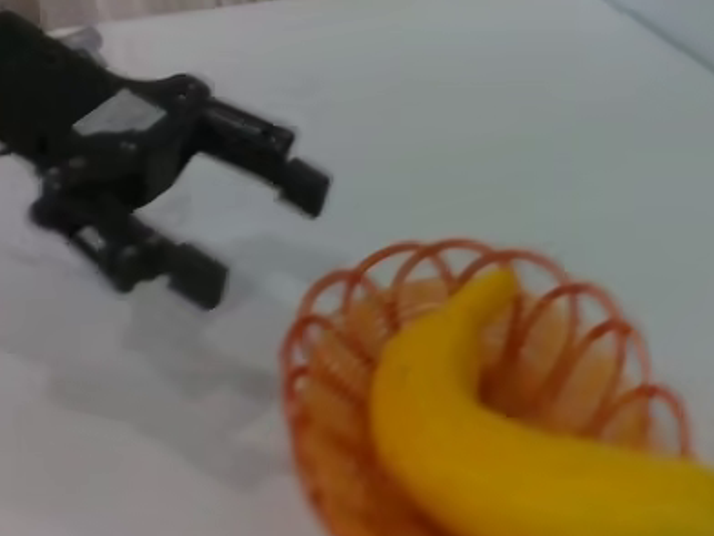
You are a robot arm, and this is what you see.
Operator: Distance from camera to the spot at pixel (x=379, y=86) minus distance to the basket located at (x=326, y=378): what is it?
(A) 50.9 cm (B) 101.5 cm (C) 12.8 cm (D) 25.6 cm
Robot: (D)
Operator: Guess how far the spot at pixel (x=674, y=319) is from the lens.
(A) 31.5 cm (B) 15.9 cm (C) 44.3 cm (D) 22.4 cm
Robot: (C)
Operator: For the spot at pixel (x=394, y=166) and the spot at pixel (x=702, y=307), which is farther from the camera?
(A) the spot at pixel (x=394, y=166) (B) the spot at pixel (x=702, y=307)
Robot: (A)
